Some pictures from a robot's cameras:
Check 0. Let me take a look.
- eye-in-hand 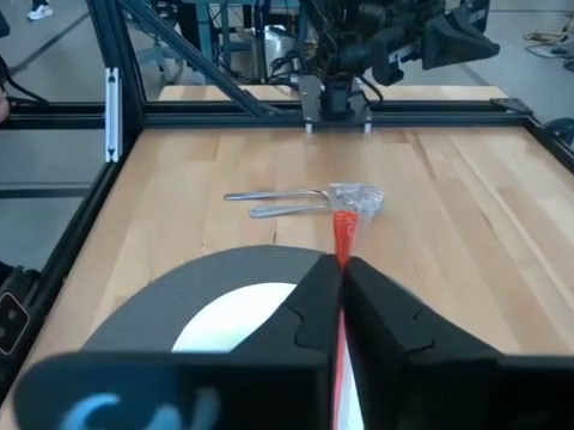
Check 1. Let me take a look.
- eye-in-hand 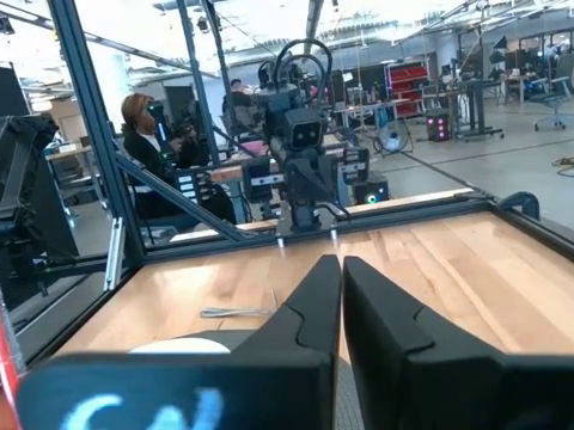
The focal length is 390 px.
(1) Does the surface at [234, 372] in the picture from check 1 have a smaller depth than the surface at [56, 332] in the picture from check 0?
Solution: Yep.
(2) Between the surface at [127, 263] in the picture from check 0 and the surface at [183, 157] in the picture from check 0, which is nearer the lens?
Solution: The surface at [127, 263] in the picture from check 0.
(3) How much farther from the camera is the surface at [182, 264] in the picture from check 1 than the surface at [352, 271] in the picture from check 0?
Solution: 714 mm.
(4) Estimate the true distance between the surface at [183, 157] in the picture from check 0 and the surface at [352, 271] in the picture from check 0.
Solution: 647 mm.
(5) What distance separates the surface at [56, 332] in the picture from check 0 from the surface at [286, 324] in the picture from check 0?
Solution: 447 mm.
